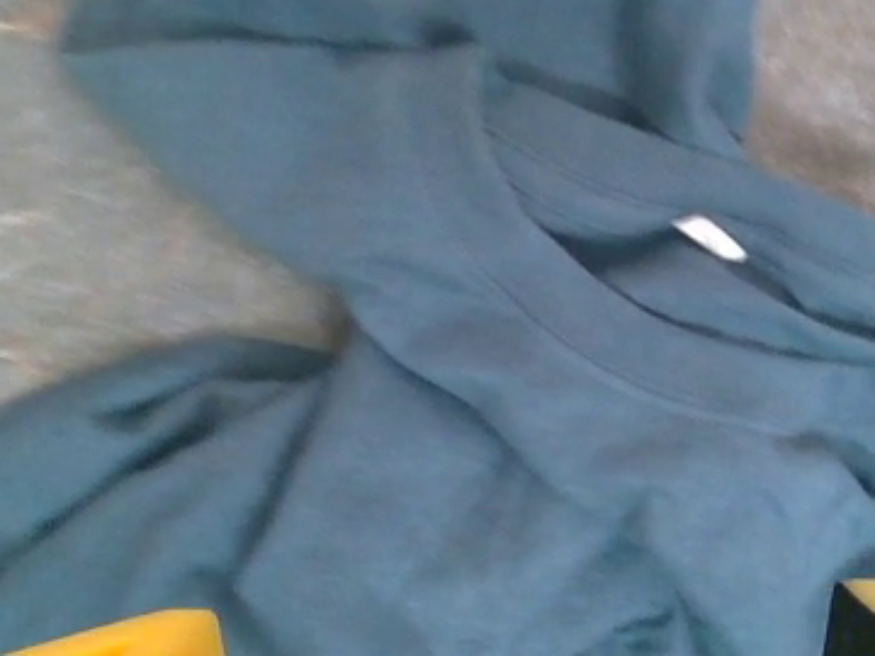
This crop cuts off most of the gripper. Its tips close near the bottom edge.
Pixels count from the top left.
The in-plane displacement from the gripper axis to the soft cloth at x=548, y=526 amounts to 0.3 inches right and 3.5 inches down.
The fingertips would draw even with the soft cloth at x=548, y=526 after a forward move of 4.8 inches.
